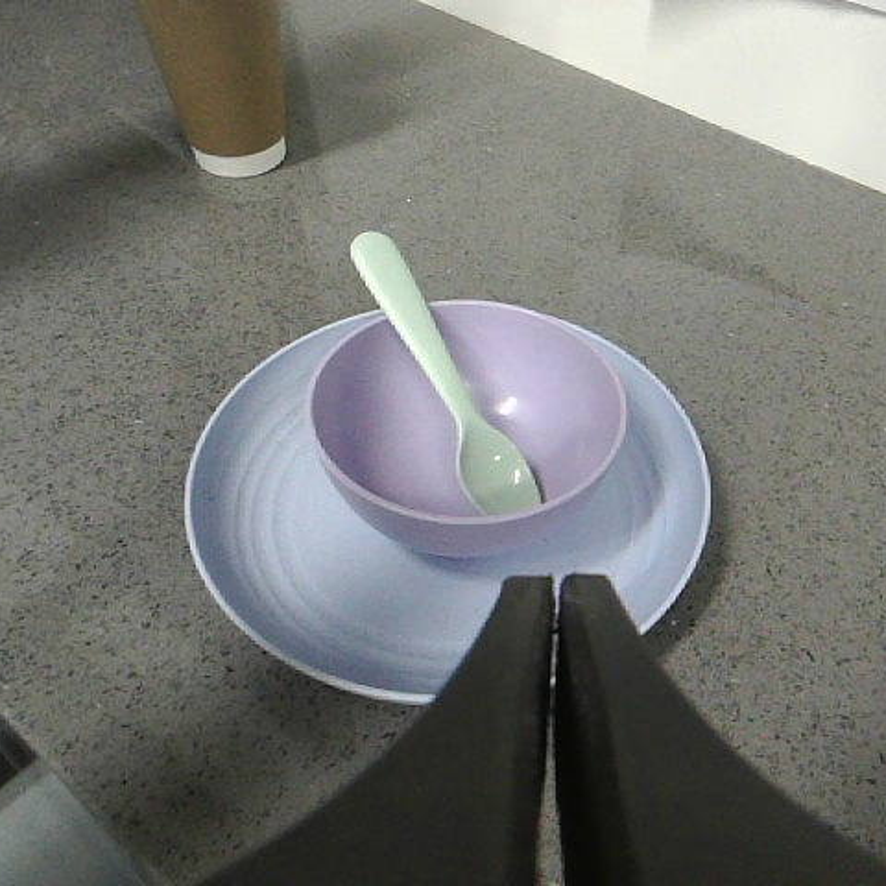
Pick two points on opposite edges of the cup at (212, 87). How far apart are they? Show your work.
Real size ≈ 6.5 cm
Edges: (168, 89), (282, 85)
Apparent size = √((282 - 168)² + (89 - 85)²) = 114 px
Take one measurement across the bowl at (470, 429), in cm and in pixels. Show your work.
Real size ≈ 12.4 cm
Edges: (314, 429), (624, 429)
Apparent size = 624 - 314 = 310 px
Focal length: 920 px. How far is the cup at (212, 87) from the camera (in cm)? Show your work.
Distance from the camera = focal length · real size / apparent size = 920 · 6.5 / 114 = 52.5 cm
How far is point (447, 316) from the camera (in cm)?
42.4
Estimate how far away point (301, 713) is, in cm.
33.3
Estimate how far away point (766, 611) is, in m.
0.381
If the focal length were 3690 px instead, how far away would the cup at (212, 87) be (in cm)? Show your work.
Distance from the camera = focal length · real size / apparent size = 3690 · 6.5 / 114 = 210.4 cm
